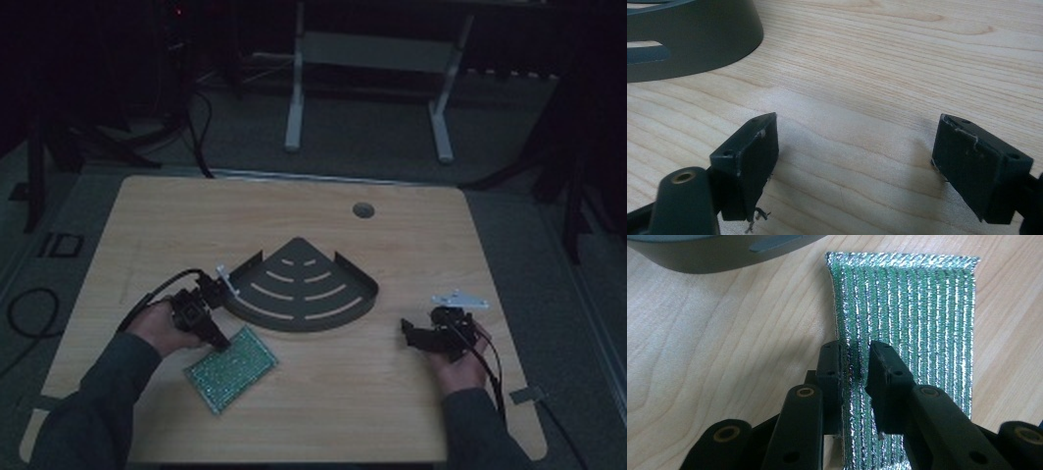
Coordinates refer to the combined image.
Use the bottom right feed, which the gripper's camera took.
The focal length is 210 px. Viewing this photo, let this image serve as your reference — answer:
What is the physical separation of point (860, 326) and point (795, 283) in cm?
4.4

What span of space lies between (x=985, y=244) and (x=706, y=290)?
176 mm

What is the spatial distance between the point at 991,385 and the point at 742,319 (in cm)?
17.7

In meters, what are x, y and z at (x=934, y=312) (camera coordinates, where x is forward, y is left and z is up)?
(0.115, -0.054, 0.022)

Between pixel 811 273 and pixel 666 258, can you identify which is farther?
pixel 811 273

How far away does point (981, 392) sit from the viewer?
0.156m

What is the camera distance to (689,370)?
108 millimetres

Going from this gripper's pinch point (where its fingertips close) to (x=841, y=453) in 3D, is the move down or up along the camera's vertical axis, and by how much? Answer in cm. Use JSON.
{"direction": "down", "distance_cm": 5.2}

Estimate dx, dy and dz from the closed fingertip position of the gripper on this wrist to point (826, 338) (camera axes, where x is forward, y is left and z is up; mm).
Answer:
(4, 14, 15)

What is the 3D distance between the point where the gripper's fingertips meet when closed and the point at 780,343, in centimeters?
4.2

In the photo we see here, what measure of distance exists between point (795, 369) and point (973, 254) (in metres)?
0.140

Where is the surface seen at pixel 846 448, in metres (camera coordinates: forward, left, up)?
(0.110, -0.006, -0.050)

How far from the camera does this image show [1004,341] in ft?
0.512

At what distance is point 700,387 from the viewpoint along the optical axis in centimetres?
11.0

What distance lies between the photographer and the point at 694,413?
110 millimetres

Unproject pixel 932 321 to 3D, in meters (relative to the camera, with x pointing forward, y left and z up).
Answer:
(0.116, -0.053, 0.017)

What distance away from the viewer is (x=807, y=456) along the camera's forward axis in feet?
0.159

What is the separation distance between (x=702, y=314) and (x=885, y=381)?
3.73 inches

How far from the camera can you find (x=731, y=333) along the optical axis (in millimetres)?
111

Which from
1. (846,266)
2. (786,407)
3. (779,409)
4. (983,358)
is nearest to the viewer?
(786,407)

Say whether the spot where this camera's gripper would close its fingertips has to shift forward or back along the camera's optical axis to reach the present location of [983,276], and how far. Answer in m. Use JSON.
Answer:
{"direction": "forward", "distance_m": 0.032}

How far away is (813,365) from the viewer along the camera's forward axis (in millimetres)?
123

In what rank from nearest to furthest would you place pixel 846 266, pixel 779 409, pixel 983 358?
pixel 846 266 → pixel 779 409 → pixel 983 358

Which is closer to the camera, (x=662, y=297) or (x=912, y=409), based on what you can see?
(x=912, y=409)

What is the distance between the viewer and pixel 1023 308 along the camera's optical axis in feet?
0.516

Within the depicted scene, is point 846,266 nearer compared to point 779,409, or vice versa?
point 846,266

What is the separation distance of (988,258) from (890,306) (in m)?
0.095
